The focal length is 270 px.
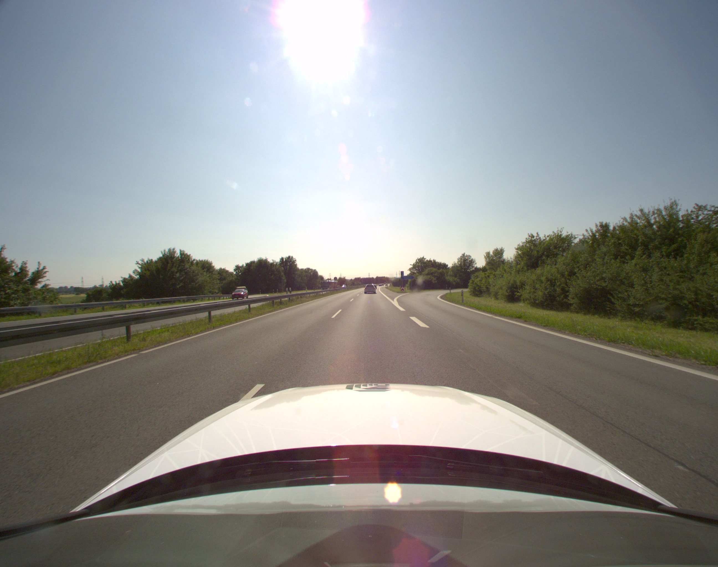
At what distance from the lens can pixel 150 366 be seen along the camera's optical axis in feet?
16.8

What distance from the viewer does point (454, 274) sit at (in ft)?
251

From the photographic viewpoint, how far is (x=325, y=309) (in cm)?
1692

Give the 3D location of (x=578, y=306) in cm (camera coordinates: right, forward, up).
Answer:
(1280, 1602, -144)

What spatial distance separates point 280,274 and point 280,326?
240 ft

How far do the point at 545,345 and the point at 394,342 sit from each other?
3588 mm

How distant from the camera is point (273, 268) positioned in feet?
255

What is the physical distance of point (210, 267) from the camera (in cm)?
5988

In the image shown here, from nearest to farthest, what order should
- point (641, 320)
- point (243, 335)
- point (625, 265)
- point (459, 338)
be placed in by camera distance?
1. point (459, 338)
2. point (243, 335)
3. point (641, 320)
4. point (625, 265)

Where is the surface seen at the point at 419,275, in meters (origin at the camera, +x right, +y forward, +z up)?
(14.22, 68.37, 1.56)

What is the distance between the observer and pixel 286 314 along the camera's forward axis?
14017 millimetres

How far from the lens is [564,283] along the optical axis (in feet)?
57.7

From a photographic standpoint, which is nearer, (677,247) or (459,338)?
(459,338)

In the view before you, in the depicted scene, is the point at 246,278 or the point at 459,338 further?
the point at 246,278

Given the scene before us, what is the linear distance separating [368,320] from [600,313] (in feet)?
43.2

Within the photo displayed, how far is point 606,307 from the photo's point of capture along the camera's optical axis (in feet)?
48.0

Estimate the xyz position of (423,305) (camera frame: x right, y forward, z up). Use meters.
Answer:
(4.11, 18.70, -1.63)

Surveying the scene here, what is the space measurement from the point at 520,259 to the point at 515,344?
22.2m

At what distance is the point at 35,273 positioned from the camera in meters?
22.1

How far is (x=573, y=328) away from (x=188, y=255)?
4479cm

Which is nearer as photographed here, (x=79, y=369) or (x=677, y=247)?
(x=79, y=369)

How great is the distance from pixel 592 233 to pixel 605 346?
1642cm

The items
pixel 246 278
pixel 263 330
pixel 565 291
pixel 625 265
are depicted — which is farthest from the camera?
pixel 246 278
